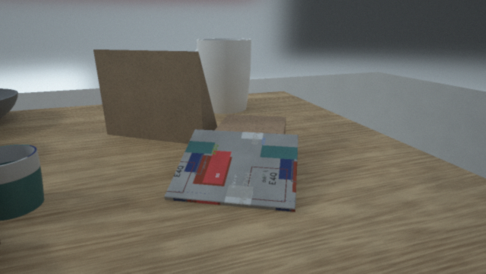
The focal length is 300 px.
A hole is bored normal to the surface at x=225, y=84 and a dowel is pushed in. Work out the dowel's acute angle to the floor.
5 degrees
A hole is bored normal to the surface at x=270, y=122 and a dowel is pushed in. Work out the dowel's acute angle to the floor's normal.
0 degrees
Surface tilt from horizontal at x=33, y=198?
83 degrees
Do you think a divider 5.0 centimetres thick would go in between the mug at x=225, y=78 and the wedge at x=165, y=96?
Yes
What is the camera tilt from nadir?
70 degrees
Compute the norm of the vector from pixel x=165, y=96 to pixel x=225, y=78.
13.5 centimetres
